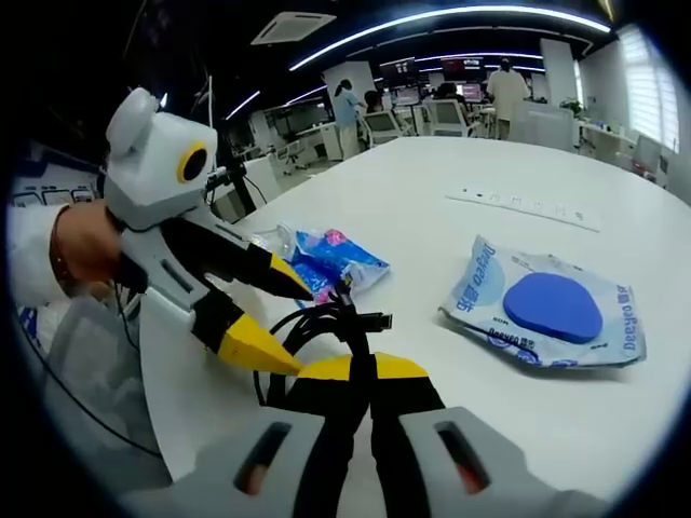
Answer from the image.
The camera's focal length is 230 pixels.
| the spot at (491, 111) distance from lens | 2.1 m |
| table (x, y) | (432, 194) |
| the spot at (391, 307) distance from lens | 0.2 m |
